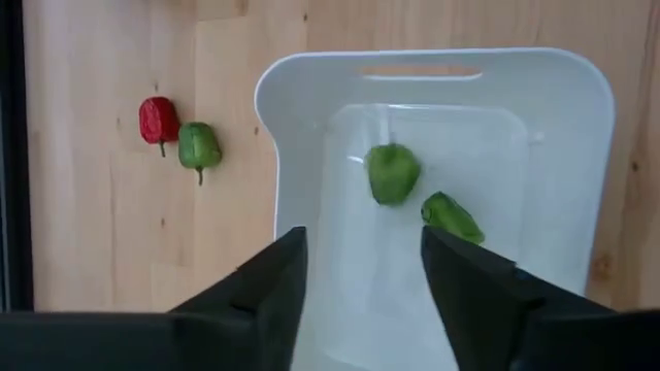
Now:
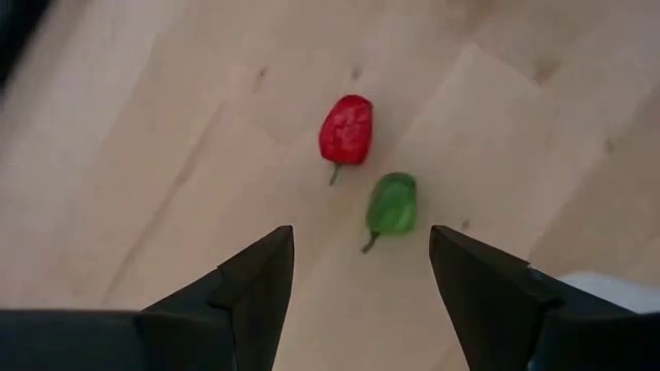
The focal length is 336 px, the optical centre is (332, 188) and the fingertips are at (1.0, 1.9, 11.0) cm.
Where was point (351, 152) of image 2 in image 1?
[156, 130]
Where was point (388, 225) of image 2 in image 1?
[191, 159]
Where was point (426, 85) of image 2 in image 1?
[190, 64]
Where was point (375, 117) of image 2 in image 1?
[174, 103]
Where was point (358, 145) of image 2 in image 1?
[158, 125]
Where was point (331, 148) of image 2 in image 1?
[148, 135]
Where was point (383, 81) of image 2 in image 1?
[170, 80]
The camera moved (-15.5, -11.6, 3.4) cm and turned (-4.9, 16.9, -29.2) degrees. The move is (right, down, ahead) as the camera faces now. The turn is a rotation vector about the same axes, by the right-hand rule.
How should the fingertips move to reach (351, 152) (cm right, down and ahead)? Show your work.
Same point in image 1: (156, 130)
Lens distortion: small
Without the rotation = (156, 130) rotated by (4.9, -16.9, 29.2) degrees = (76, -44)
Shift in x = 76 - 351 = -275 px
Pixels from centre = 76 - 332 = -256 px
Depth = (focal length * move right - pixels from centre * move ahead) / shift = (336 * (-15.5) - (-256) * 3.4) / (-275) = (-5208 - (-870.4)) / (-275) = -4337.6 / (-275) = 15.8 cm
Right of the camera = (x - centre x) * depth / focal length = (351 - 332) * 15.8 / 336 = 0.9 cm
Down from the camera = (y - centre y) * depth / focal length = (152 - 188) * 15.8 / 336 = -1.7 cm
Offset = (right, down, depth) - fingertips = (0.9, -1.7, 15.8) - (1.0, 1.9, 11.0) = (-0.1, -3.6, 4.8) cm
If I closed now, would that point be between the fingertips? no
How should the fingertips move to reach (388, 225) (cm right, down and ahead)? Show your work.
Same point in image 1: (191, 159)
Lens distortion: small
Without the rotation = (191, 159) rotated by (4.9, -16.9, 29.2) degrees = (103, 16)
Shift in x = 103 - 388 = -285 px
Pixels from centre = 103 - 332 = -229 px
Depth = (focal length * move right - pixels from centre * move ahead) / shift = (336 * (-15.5) - (-229) * 3.4) / (-285) = (-5208 - (-778.6)) / (-285) = -4429.4 / (-285) = 15.5 cm
Right of the camera = (x - centre x) * depth / focal length = (388 - 332) * 15.5 / 336 = 2.6 cm
Down from the camera = (y - centre y) * depth / focal length = (225 - 188) * 15.5 / 336 = 1.7 cm
Offset = (right, down, depth) - fingertips = (2.6, 1.7, 15.5) - (1.0, 1.9, 11.0) = (1.6, -0.2, 4.5) cm
If I closed now, would that point be between the fingertips? no
